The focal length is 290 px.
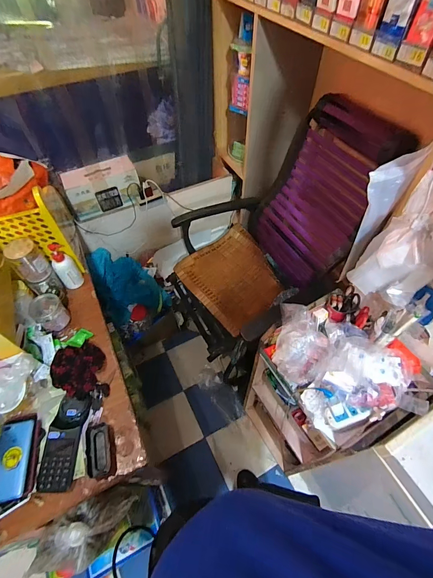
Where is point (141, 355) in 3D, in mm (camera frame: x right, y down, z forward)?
(-405, 358, 1564)

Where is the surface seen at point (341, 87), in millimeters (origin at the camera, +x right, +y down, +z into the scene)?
(432, -697, 1001)

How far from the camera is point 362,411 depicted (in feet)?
2.259

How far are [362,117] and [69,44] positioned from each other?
1.118 m

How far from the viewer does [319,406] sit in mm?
726

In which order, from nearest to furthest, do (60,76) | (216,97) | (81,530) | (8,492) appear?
(8,492), (81,530), (60,76), (216,97)

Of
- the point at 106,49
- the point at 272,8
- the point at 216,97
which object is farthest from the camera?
the point at 216,97

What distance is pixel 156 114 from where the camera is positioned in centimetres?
138.6

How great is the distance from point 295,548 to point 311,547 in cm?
1.5

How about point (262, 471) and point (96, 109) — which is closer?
point (96, 109)

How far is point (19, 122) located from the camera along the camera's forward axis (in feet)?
2.963

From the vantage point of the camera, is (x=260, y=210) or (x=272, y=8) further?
(x=260, y=210)

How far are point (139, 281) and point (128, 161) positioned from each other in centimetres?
52.3

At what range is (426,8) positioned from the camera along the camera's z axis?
1.632 feet

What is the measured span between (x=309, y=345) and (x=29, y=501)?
29.28 inches

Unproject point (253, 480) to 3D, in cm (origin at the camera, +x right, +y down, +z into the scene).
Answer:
(15.9, 82.4, 124.8)

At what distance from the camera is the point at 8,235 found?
2.613ft

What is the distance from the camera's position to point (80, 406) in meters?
0.727

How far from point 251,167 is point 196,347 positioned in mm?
951

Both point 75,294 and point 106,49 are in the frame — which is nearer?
point 75,294

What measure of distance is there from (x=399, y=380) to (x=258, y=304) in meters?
0.607

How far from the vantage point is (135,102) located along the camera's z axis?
1.041 m

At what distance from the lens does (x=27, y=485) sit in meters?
0.616
